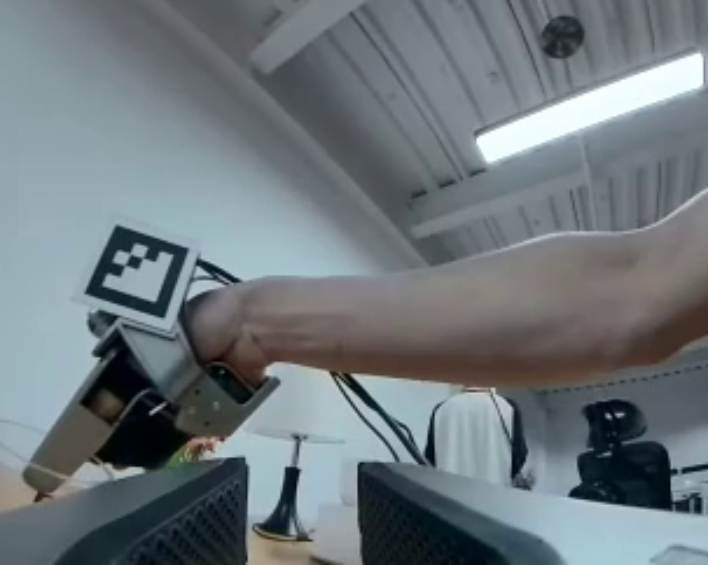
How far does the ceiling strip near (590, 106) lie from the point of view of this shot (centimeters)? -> I'd say 137.6 cm.
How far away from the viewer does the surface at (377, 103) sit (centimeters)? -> Roughly 202.0 cm from the viewpoint.
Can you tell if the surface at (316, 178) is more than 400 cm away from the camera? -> no
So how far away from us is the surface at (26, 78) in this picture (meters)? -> I'd say 0.751 m.
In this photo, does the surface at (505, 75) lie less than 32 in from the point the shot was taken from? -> no
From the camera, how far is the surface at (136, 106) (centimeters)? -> Approximately 109.5 cm.
